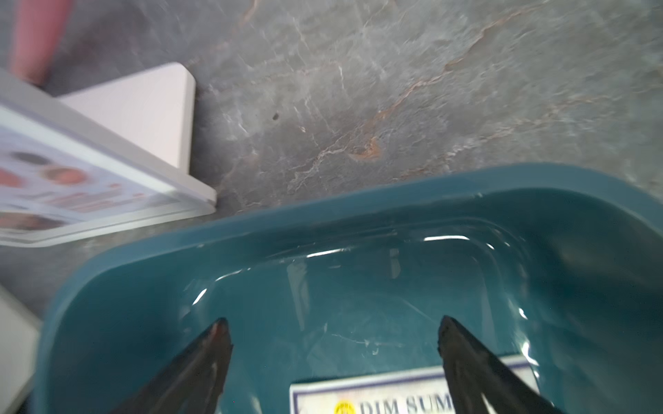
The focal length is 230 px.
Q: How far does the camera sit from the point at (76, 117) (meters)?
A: Depth: 0.083 meters.
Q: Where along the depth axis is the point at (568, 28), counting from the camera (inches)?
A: Estimated at 5.5 inches.
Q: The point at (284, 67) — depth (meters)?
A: That's 0.166 meters.
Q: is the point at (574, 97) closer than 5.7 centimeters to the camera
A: nope
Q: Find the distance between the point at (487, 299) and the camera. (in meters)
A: Depth: 0.132 meters.
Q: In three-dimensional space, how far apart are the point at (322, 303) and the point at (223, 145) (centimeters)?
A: I'd say 12.5 centimeters.
